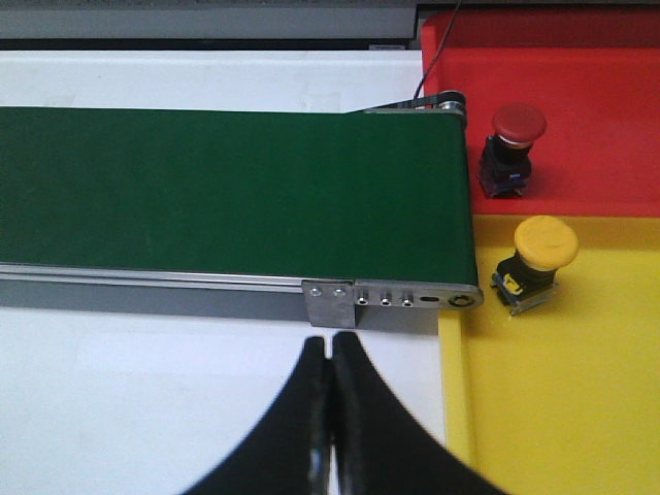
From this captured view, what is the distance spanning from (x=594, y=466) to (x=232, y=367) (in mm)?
243

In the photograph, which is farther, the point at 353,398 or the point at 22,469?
the point at 22,469

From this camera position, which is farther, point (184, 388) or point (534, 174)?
point (534, 174)

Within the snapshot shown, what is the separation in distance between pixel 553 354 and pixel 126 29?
531 millimetres

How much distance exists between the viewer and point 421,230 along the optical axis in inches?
13.32

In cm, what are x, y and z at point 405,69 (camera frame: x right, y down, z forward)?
(8.3, -17.3, 53.3)

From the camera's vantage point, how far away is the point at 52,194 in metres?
0.373

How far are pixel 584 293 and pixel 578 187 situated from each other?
4.05 inches

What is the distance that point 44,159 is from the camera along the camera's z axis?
0.393 meters

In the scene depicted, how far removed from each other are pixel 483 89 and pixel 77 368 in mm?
436

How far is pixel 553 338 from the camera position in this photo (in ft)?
1.190

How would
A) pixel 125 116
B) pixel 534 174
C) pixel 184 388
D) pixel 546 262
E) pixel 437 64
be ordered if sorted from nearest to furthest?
1. pixel 546 262
2. pixel 184 388
3. pixel 125 116
4. pixel 534 174
5. pixel 437 64

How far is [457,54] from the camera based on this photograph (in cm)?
53.6

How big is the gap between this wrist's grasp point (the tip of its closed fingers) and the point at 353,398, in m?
0.033

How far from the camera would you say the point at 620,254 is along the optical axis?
39.6 cm

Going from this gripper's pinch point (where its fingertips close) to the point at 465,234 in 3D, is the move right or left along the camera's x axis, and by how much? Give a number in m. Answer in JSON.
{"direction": "right", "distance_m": 0.089}

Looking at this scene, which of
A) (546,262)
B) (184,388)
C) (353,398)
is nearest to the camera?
(353,398)

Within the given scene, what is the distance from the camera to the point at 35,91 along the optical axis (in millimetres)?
546

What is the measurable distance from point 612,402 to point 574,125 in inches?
10.09

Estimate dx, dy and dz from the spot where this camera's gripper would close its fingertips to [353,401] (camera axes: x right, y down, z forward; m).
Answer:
(0.001, -0.005, -0.033)

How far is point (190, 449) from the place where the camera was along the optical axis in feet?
1.110

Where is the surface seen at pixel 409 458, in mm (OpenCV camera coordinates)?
(11, 29, 67)

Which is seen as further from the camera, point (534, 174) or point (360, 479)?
point (534, 174)

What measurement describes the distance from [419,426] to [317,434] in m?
0.015

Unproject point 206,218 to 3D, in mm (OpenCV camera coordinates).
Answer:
(-83, -12, 353)

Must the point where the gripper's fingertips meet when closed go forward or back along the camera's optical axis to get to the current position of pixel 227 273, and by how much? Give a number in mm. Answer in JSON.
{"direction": "forward", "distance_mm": 213}

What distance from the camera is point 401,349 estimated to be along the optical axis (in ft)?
1.205
